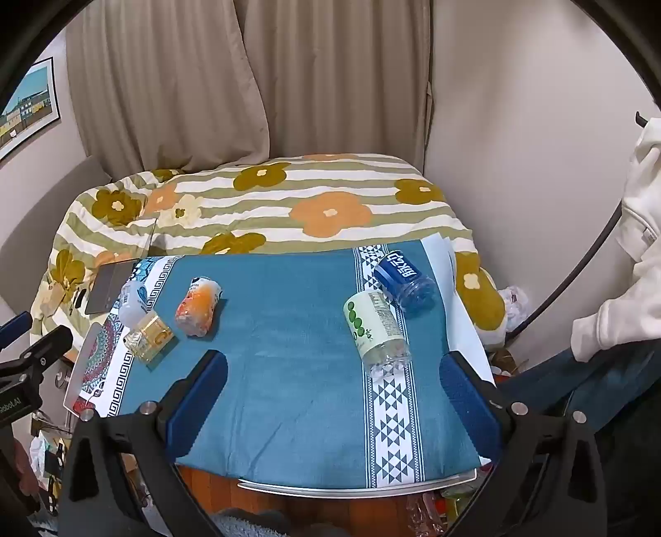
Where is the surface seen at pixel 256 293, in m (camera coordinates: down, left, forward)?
(0.019, 0.130, 0.431)

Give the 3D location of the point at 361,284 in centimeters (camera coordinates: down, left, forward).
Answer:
(0.4, -5.2, 43.9)

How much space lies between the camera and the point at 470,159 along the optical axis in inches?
35.30

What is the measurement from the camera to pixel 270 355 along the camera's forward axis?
13.91 inches

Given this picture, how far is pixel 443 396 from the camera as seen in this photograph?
0.977 feet

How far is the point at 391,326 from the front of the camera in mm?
311

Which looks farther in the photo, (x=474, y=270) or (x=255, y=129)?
(x=255, y=129)

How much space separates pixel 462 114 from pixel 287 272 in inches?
42.45

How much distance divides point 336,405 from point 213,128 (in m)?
1.490

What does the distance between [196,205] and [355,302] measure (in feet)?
3.283

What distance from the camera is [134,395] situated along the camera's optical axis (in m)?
0.291

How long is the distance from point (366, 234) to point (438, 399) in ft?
1.977

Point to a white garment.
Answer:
(640,265)

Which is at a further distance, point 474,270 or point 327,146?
point 327,146

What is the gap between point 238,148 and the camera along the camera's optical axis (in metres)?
1.244

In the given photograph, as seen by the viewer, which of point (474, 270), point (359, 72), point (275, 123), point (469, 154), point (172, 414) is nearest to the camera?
point (172, 414)

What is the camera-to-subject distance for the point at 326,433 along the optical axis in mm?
277

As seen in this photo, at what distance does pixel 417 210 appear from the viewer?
874mm
